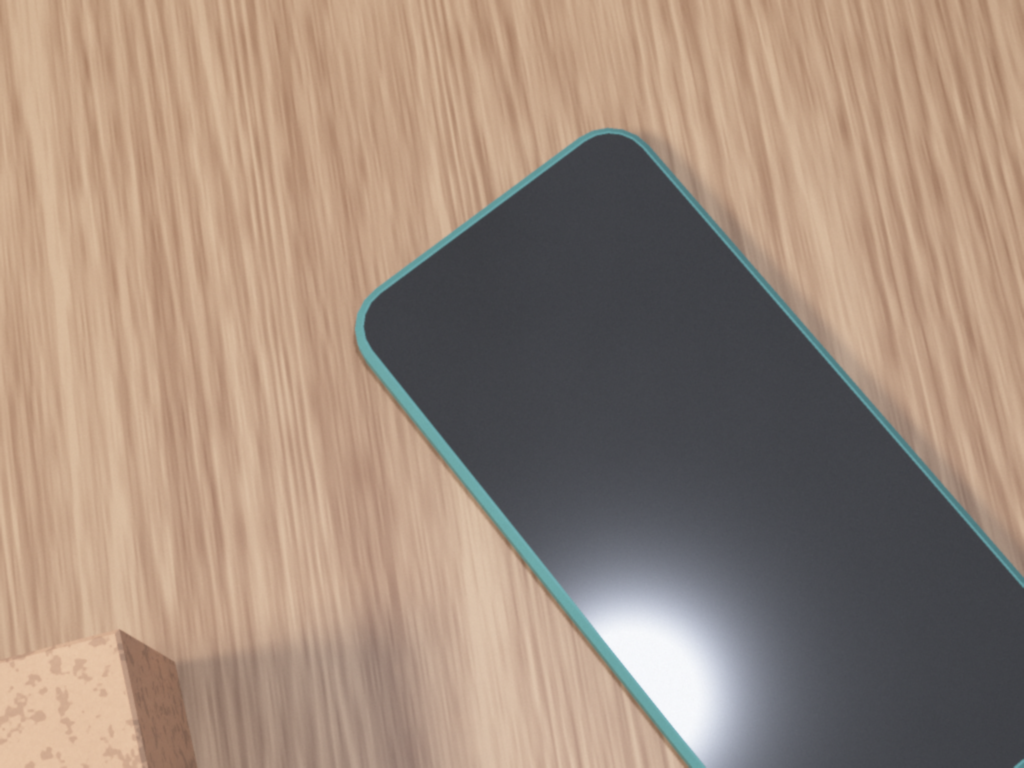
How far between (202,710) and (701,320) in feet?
0.433

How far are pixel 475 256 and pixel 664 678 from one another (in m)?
0.098

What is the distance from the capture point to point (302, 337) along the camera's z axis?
0.397m

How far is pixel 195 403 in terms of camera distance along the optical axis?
1.291ft

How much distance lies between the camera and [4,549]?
38.6 centimetres

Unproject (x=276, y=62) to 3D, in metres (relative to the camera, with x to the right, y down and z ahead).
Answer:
(-0.053, -0.073, 0.414)

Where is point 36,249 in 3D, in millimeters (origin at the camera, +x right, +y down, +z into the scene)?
(-104, -30, 403)

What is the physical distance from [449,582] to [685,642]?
5.1 centimetres

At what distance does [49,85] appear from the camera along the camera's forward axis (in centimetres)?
41.3

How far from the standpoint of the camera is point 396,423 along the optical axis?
0.392 metres

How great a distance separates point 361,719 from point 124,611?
5.5 centimetres

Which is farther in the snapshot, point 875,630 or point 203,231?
point 203,231

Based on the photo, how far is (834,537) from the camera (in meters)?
0.377

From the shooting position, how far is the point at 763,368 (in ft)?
1.267

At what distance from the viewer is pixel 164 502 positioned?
38.8 cm

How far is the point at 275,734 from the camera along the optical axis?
0.375 metres

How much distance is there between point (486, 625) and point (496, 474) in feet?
0.103

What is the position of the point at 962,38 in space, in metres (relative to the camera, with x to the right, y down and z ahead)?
(0.102, -0.078, 0.414)

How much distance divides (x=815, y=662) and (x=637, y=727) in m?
0.039

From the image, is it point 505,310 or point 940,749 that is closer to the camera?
point 940,749

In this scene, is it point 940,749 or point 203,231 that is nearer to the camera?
point 940,749
